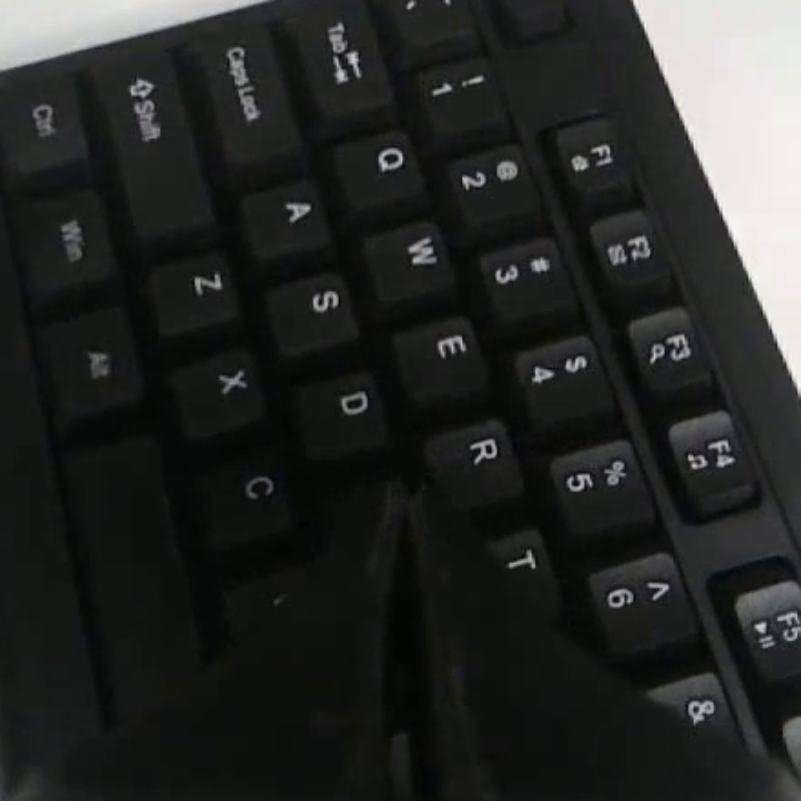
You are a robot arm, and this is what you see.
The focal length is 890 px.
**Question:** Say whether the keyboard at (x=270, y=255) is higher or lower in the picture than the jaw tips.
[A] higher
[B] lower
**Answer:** A

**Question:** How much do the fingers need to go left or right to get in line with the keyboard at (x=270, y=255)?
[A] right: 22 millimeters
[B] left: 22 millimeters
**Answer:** B

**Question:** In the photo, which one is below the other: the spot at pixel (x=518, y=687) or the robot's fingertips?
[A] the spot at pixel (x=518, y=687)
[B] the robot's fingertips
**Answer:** A

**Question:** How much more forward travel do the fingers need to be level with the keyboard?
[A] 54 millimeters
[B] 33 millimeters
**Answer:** A

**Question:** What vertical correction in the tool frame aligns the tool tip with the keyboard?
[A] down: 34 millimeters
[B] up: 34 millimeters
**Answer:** B

